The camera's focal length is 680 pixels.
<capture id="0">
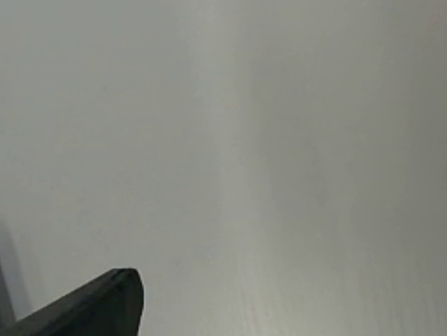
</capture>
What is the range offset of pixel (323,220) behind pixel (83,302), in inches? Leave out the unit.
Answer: 7.9
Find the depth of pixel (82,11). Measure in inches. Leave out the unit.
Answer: 15.0
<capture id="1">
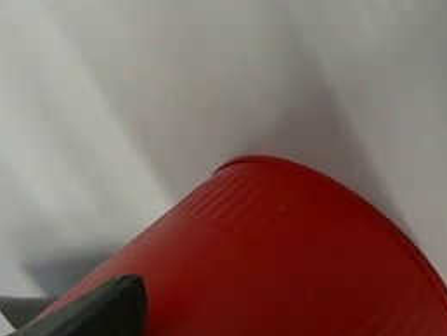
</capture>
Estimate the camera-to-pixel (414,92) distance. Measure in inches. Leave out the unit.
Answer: 5.7
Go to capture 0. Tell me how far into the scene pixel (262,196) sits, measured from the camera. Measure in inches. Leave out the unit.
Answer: 13.3
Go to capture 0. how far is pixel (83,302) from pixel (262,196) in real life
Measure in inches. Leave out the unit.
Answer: 8.6
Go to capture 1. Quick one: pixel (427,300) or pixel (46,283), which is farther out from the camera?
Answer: pixel (46,283)
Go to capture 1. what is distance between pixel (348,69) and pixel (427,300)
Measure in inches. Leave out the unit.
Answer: 2.5
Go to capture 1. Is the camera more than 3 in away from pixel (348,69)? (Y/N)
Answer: Y
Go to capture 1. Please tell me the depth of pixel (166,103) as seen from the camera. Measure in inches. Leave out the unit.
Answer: 8.7
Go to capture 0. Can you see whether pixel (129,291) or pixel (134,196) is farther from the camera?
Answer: pixel (134,196)
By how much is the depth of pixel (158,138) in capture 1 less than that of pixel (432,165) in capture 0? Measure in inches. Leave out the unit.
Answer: 2.7
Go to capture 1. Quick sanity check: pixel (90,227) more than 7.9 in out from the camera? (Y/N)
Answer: Y
